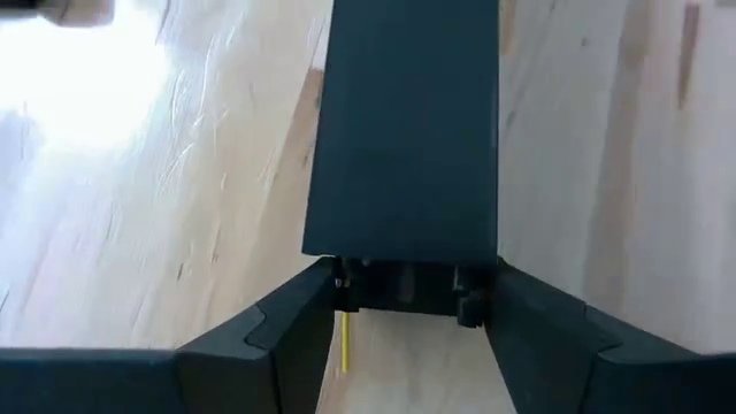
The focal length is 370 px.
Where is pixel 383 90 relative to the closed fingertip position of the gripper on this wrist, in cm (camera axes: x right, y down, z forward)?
(-0.6, -5.4, 0.0)

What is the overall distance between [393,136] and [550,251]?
87 mm

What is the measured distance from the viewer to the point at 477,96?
0.105 metres

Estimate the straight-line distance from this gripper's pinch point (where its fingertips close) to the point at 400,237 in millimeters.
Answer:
15

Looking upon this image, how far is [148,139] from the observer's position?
7.33 inches

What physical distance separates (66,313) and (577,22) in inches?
10.72

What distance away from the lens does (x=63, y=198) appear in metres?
0.186

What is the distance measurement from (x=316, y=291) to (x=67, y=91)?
210mm

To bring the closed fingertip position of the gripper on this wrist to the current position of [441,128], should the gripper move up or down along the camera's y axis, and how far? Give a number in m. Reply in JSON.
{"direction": "up", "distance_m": 0.042}

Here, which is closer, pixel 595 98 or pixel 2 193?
pixel 595 98

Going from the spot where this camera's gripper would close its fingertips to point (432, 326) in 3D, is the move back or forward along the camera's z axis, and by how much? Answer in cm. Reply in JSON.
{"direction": "forward", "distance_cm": 4.0}

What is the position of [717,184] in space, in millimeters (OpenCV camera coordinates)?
(138, -10, 147)

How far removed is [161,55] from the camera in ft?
0.646

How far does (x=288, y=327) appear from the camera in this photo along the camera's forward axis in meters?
0.065

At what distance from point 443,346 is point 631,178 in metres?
0.103

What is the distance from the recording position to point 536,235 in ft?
0.497

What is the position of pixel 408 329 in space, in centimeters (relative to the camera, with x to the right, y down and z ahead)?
(1.5, 4.8, 15.0)

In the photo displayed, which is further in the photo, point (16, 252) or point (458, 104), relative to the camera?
point (16, 252)

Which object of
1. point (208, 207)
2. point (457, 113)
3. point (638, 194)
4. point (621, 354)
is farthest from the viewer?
point (208, 207)

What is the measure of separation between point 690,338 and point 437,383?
0.310 feet

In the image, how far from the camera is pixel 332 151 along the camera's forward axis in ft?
0.355

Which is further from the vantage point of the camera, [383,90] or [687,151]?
[687,151]

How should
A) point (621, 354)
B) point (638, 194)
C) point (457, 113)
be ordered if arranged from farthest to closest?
point (638, 194) > point (457, 113) > point (621, 354)

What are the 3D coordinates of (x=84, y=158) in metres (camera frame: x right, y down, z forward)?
(-0.147, -0.027, 0.189)

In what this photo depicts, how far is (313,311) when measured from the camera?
0.238 feet

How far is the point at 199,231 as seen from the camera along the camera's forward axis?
0.561ft

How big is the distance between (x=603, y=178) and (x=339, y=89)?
0.115m
